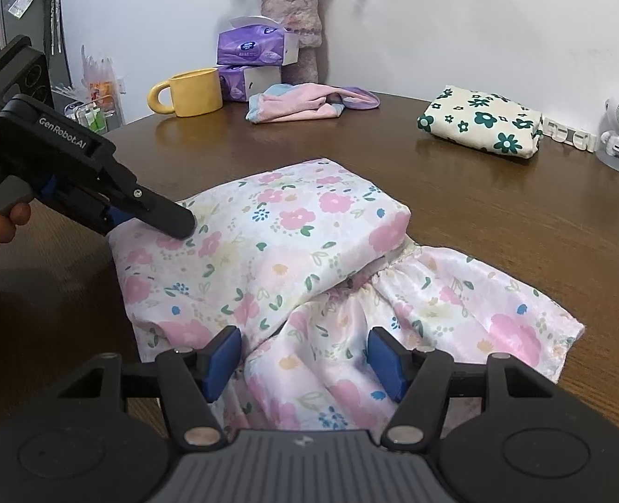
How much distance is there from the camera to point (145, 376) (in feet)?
0.27

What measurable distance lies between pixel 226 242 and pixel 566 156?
49.5 centimetres

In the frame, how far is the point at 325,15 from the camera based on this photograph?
65.5cm

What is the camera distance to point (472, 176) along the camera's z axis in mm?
327

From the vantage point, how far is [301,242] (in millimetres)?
161

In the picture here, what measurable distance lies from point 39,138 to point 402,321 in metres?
0.21

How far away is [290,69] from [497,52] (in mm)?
419

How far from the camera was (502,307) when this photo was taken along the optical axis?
12.9 cm

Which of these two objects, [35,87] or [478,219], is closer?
[35,87]

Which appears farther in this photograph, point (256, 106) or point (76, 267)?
point (256, 106)

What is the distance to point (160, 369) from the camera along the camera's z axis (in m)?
0.08

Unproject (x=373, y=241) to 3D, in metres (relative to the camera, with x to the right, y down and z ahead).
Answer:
(0.029, -0.004, 0.156)

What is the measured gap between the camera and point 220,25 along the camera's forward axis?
0.87m

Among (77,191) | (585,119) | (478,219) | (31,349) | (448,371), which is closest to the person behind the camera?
(448,371)

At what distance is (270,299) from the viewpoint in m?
0.15

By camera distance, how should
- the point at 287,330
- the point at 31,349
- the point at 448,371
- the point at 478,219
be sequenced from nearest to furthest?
the point at 448,371 → the point at 287,330 → the point at 31,349 → the point at 478,219

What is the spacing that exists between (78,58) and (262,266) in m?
2.66

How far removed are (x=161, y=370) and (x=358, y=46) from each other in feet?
2.49

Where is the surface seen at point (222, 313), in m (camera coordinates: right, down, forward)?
(-0.040, 0.029, 0.155)

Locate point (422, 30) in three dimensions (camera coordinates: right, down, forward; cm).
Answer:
(21.9, -42.8, 54.8)

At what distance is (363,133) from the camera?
0.43m

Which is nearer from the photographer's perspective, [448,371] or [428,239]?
[448,371]

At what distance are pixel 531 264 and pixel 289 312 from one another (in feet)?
0.60
